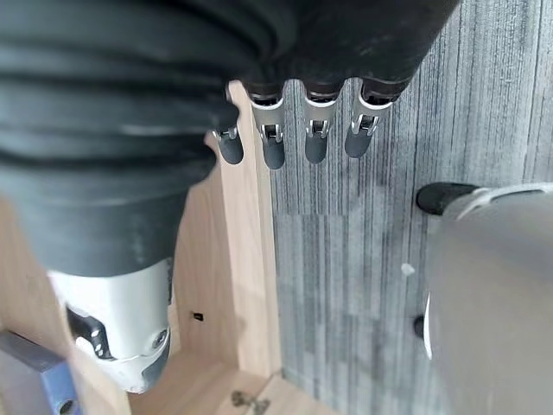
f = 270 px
**Give me the range from the camera to the point at (307,240). Give it in millimeters.**
694 mm, roughly.

**What's the camera depth reading for the point at (325,39)? Give it in millimeters.**
That's 60 mm.

**Report the depth value at the point at (319,140). Give it in millimeters.**
171 mm.

**So is the point at (250,182) further from the camera than 500 mm, would you say? Return a boolean.**
True

**How far off is the point at (326,260) from whoever took this picture? Give it in millimeters.**
Close to 681 mm.

**For this photo, is the point at (135,346) or the point at (477,102) closer to the camera?**
Going with the point at (135,346).

